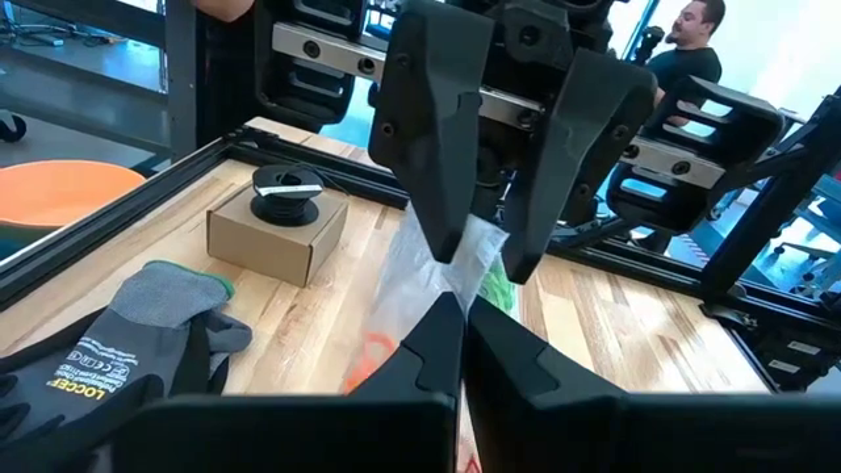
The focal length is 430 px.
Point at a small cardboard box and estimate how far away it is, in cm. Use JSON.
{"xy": [284, 251], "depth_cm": 40.3}
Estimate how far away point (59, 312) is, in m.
0.322
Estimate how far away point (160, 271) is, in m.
0.350
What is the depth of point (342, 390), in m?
0.335
